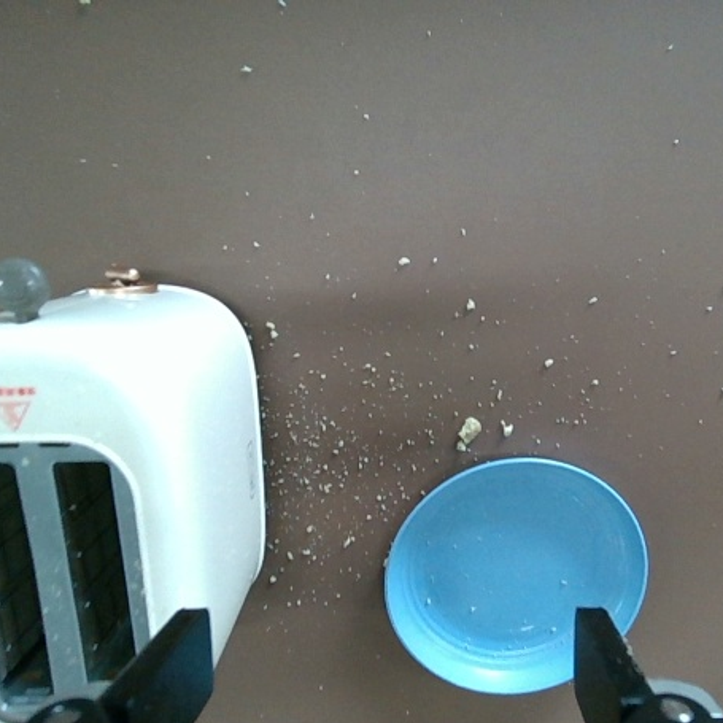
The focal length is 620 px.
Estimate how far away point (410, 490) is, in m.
0.460
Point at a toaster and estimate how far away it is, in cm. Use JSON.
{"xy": [91, 456], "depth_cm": 27.2}
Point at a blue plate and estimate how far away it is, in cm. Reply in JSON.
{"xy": [521, 541], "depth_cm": 47.1}
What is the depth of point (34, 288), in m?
0.267
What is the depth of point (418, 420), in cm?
44.6
